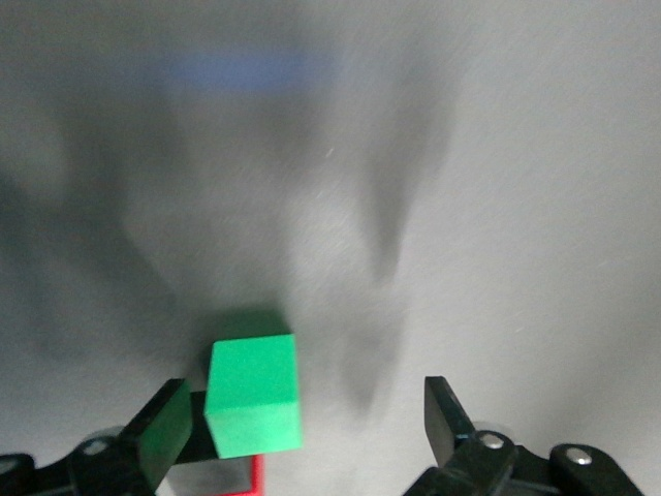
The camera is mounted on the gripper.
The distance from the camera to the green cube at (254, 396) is 5.6 inches.
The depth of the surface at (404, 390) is 8.3 inches.
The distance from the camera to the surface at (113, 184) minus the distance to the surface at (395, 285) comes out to -1.6 inches.
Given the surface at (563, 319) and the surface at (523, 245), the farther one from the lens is the surface at (563, 319).
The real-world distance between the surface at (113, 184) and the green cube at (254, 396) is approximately 3.4 inches.
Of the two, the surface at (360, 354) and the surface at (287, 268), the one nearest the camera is the surface at (287, 268).
